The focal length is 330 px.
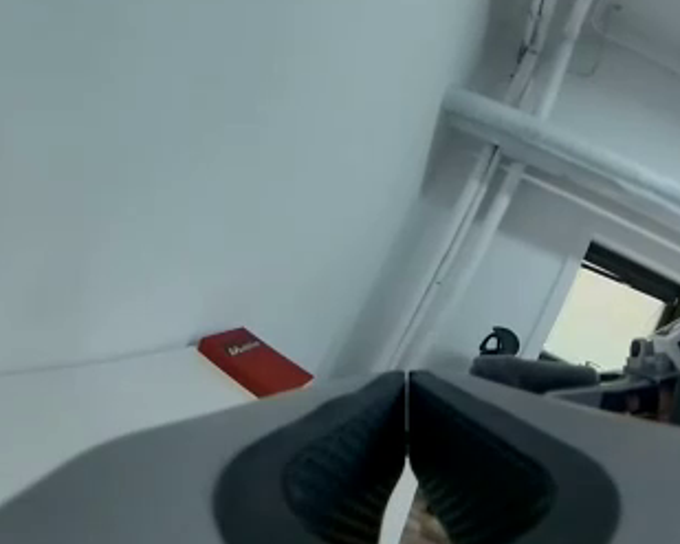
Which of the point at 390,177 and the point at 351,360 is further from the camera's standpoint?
the point at 351,360

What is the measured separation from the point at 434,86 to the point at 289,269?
106.6 centimetres

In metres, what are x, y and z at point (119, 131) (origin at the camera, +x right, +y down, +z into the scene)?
(-0.325, -0.188, 0.422)

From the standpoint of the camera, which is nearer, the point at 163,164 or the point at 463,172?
the point at 163,164

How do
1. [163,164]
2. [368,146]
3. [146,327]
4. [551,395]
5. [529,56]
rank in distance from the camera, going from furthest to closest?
[529,56] > [368,146] > [146,327] > [163,164] > [551,395]

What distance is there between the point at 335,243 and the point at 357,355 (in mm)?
1064

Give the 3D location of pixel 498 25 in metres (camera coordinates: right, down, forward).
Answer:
(0.998, -1.612, 1.629)

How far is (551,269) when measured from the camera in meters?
1.809

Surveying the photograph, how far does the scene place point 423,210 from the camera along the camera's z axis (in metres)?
1.986

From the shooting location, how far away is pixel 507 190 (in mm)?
1709

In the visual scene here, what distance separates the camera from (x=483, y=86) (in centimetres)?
171.0

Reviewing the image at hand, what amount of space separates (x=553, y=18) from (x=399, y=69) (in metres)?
1.288

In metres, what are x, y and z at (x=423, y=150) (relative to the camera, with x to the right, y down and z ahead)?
(0.441, -0.650, 1.657)

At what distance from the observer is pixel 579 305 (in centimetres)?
192.5

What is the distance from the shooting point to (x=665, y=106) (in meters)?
1.306

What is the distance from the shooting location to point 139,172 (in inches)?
19.23

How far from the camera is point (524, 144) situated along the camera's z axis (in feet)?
4.893

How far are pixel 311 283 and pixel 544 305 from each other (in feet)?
4.862

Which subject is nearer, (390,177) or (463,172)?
(390,177)

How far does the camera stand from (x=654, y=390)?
8.20 inches

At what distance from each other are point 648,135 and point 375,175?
1.766 metres

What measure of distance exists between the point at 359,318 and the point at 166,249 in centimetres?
158.9

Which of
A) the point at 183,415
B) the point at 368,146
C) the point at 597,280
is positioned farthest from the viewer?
the point at 597,280
